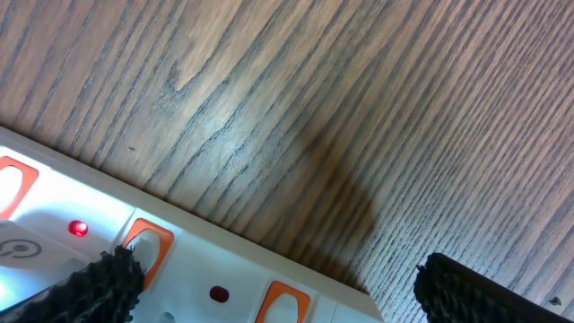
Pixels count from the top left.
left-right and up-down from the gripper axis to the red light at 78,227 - Left: 3 inches, then up: 0 inches.
